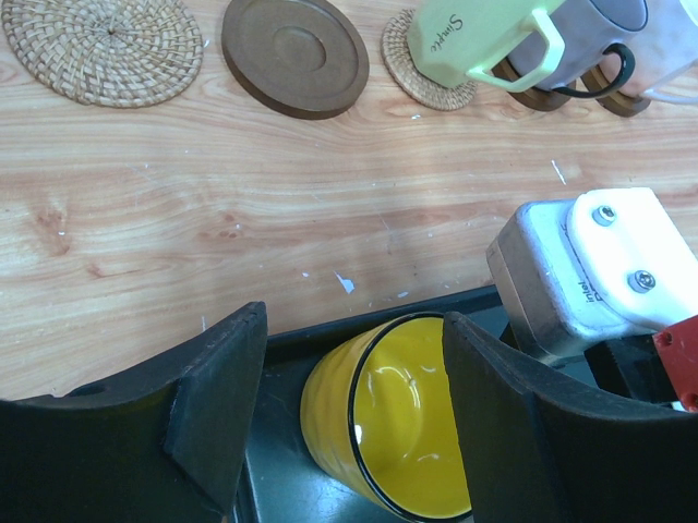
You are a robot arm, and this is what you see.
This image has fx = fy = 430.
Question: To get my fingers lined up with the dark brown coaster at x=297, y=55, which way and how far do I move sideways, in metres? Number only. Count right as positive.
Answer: -0.048

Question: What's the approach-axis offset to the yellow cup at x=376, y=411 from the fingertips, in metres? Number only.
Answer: 0.016

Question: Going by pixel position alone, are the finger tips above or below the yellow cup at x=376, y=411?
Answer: above

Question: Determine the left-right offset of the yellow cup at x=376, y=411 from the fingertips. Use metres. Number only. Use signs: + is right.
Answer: +0.013

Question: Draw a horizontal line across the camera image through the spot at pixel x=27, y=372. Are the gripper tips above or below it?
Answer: above

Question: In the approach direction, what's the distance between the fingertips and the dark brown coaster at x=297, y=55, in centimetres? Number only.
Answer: 23.6

